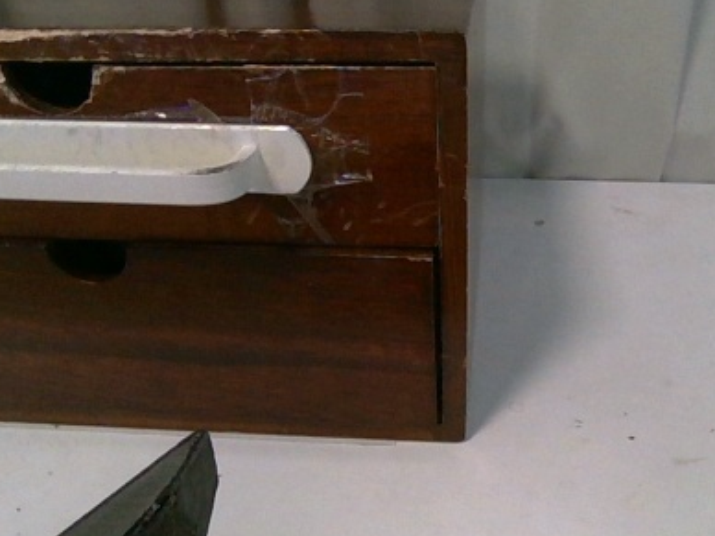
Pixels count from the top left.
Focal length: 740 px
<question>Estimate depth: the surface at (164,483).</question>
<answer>Around 8.8 cm.</answer>
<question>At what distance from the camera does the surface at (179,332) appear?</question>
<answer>Around 36.7 cm.</answer>
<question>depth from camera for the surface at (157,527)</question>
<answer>Around 8.4 cm.</answer>
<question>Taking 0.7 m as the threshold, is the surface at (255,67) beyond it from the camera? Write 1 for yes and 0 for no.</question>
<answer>0</answer>
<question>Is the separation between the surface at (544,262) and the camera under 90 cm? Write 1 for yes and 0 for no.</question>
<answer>1</answer>
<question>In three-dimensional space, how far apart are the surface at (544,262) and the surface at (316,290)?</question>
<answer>Around 25.5 cm.</answer>
